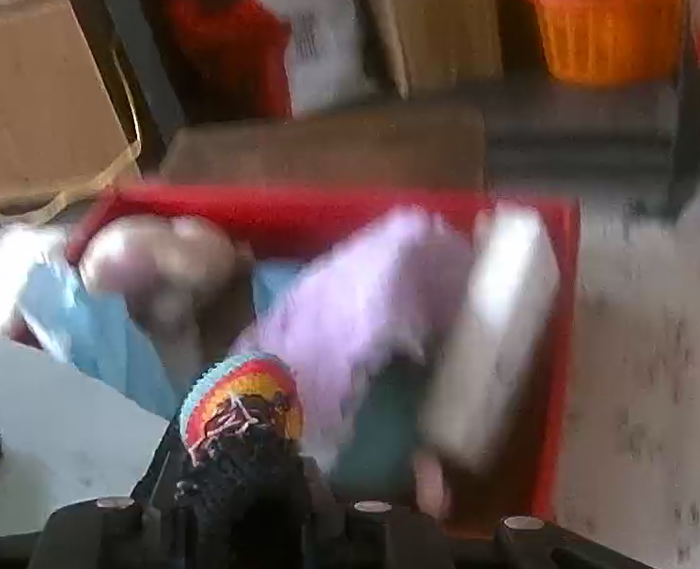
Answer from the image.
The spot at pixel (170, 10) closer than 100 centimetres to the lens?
Yes.

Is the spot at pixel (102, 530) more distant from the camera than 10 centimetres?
No.

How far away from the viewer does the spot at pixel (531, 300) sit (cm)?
27

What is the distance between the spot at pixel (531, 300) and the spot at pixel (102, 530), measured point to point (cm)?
22

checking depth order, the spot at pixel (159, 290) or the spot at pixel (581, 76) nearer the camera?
spot at pixel (159, 290)

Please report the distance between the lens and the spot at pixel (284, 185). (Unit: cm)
53

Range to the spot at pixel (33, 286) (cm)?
33

